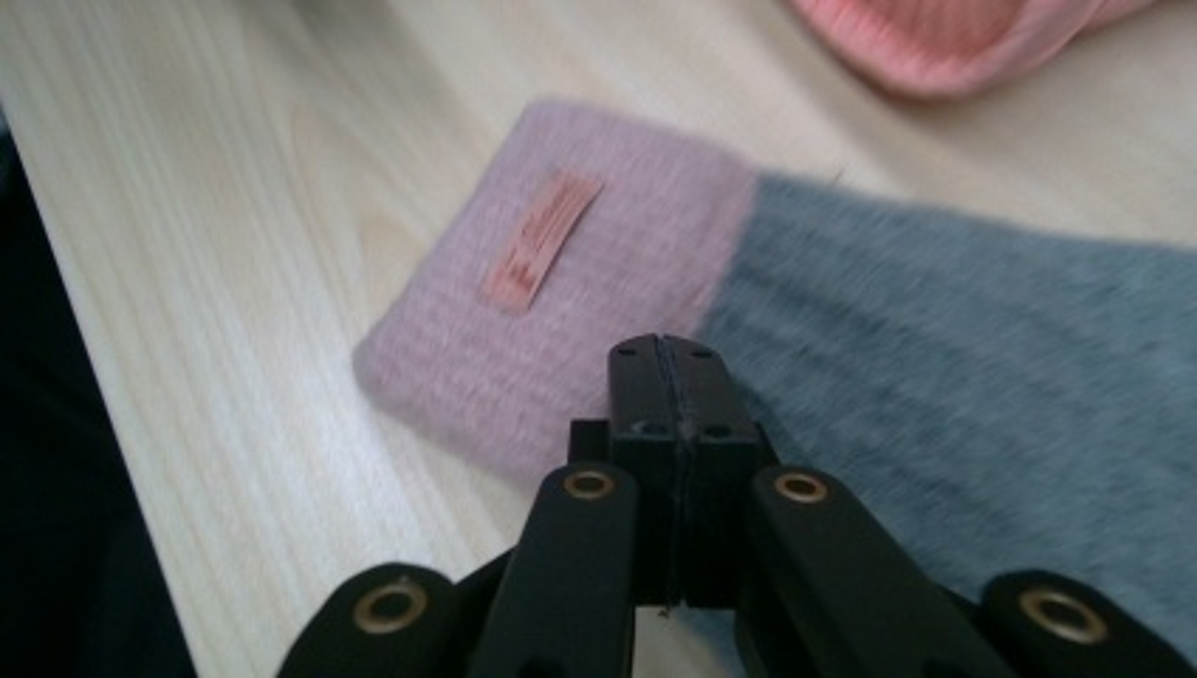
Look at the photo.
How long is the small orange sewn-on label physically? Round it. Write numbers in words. four centimetres
